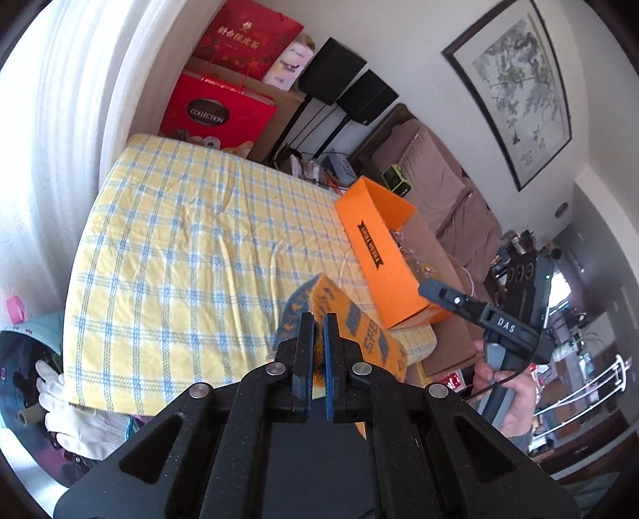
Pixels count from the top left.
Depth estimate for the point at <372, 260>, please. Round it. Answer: 17 inches
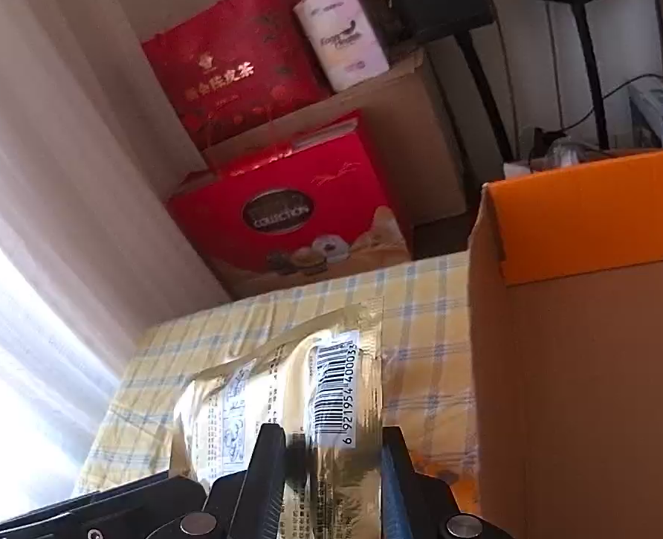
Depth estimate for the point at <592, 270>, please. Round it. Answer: 13 inches
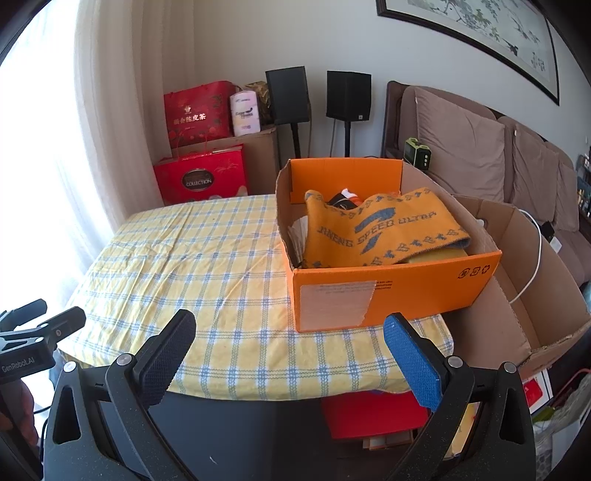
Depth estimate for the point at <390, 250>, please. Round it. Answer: 10 inches
